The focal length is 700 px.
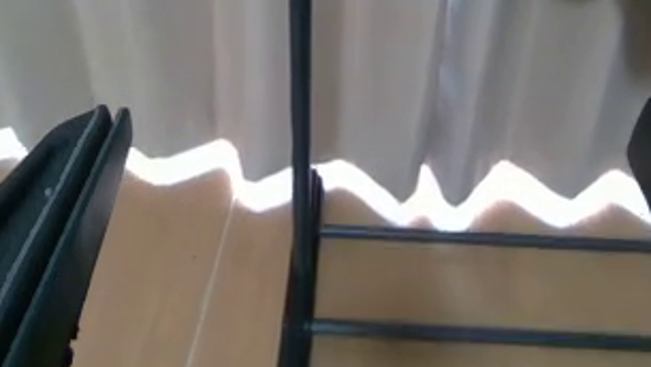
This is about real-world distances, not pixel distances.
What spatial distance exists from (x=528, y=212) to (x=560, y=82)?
22.6cm

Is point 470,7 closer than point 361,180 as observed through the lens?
Yes

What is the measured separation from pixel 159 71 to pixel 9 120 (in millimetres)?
281

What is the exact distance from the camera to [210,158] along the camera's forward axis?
44.23 inches

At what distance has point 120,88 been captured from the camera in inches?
40.28

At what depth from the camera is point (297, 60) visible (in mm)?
712

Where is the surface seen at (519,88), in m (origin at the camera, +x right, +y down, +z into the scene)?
(0.263, -0.131, 0.952)

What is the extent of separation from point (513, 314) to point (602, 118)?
0.947 feet

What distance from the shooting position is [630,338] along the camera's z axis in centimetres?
91.1

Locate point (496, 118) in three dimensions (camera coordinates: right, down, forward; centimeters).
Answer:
(23.6, -9.2, 97.2)

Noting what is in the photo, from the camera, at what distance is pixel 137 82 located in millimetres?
991

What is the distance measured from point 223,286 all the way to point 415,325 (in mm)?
267

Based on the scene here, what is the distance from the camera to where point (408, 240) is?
3.396 feet

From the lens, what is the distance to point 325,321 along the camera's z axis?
0.923 m

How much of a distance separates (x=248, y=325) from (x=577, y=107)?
52.5 cm

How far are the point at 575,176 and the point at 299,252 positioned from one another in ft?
1.363

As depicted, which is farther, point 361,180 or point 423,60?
point 361,180

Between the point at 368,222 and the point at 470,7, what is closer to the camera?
the point at 470,7

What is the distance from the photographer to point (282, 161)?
3.493 ft

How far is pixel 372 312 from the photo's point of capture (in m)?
0.951

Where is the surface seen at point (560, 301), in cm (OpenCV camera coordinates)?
(31.7, 15.9, 95.9)
